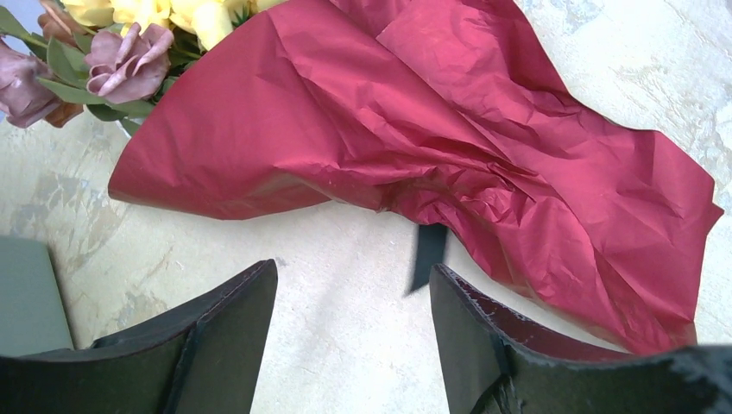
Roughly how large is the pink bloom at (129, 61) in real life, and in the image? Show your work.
True size ~ 3.9 cm
Edge pixels: (129, 30), (129, 101)
Size in the image = 101 - 30 = 71 px
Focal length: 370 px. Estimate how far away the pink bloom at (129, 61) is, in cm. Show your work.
Distance from the camera = focal length * true size / size in the image = 370 * 3.9 / 71 = 20.3 cm
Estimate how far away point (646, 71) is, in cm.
27.1
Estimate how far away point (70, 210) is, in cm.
34.4
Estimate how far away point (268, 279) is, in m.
0.135
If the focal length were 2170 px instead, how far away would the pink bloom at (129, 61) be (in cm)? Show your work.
Distance from the camera = focal length * true size / size in the image = 2170 * 3.9 / 71 = 119.2 cm
